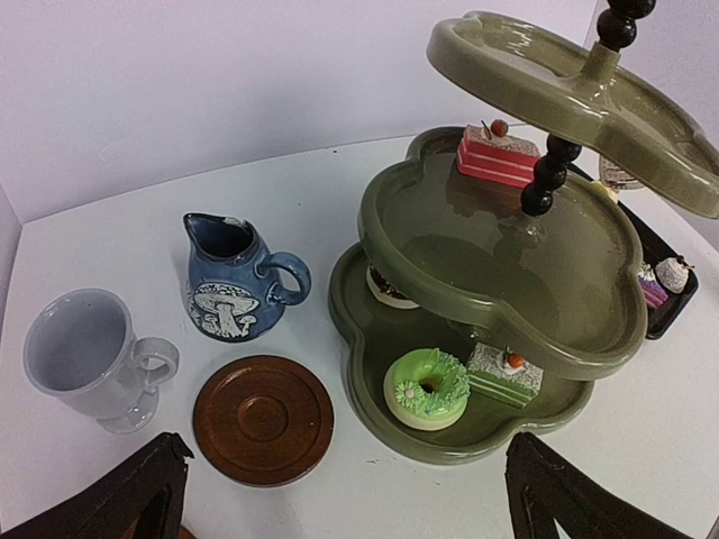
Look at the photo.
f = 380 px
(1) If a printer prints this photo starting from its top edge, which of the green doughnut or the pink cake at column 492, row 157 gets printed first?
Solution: the pink cake
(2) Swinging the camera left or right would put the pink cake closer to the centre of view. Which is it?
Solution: right
